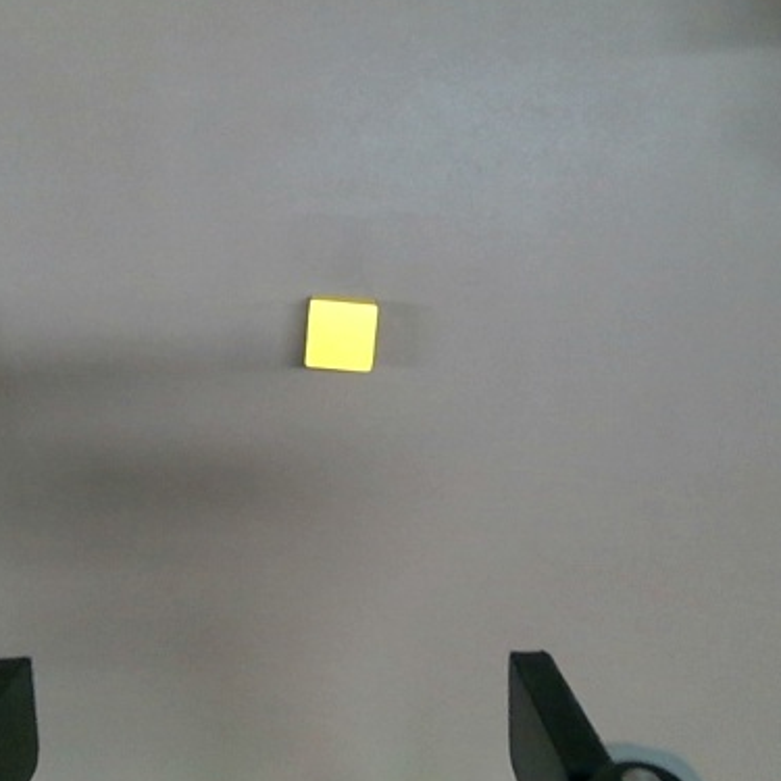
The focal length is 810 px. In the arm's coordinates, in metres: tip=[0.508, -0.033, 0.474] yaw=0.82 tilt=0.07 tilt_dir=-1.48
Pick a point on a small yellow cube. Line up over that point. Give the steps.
Small yellow cube: pixel (342, 325)
Where the gripper would land: (333, 358)
Error right in the picture ≈ 0.007 m
Error up in the picture ≈ 0.025 m
Picture right, in the arm's axes = (cos(yaw), sin(yaw)) = (cos(0.82), sin(0.82)) = (0.682, 0.731)
Picture up, in the arm's axes = (-sin(yaw), cos(yaw)) = (-0.731, 0.682)
Move = error right × picture right + error up × picture up = 0.007 × (0.682, 0.731) + 0.025 × (-0.731, 0.682) = (-0.014, 0.022) m
New position = tip + move = (0.508, -0.033) + (-0.014, 0.022) = (0.494, -0.011) m
Length of the move = √((-0.014)² + 0.022²) = 0.026 m
Lined up before the move (within 0.02 m)? 0.026 ≥ 0.02, so no
